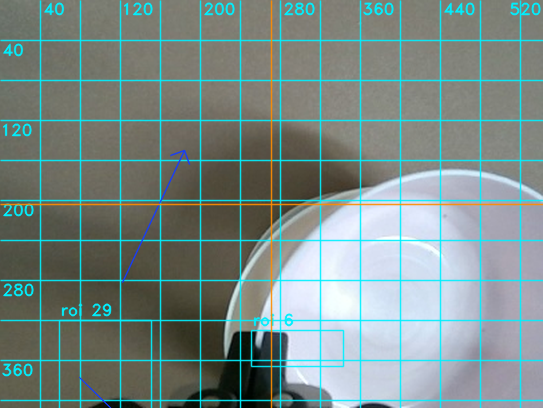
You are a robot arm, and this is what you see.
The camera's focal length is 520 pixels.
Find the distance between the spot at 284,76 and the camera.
About 215 mm.

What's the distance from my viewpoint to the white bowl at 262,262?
About 210 mm.

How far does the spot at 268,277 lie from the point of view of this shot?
About 202 mm.

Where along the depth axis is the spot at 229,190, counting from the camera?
About 221 mm.

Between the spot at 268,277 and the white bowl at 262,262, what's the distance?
About 9 mm.

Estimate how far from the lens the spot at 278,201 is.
About 225 mm.

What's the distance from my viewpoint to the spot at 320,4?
About 211 mm.

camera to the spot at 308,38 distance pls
About 213 mm.

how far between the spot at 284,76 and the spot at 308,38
About 19 mm.

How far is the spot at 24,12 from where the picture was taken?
About 195 mm.

